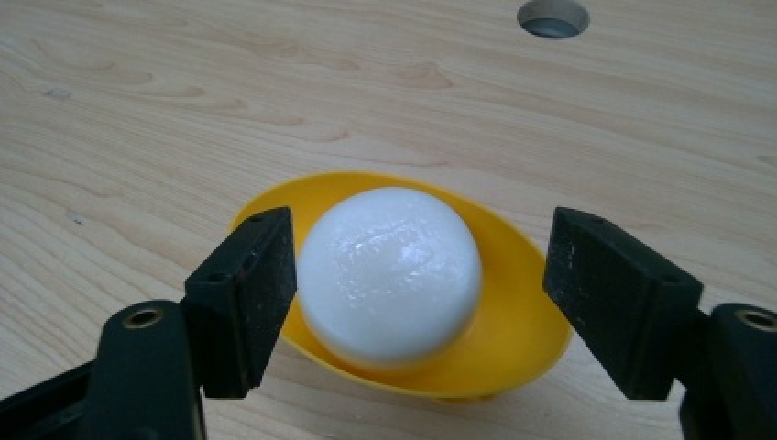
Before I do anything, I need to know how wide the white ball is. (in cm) Approx. 6.1 cm
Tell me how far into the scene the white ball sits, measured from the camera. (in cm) Approx. 13.2 cm
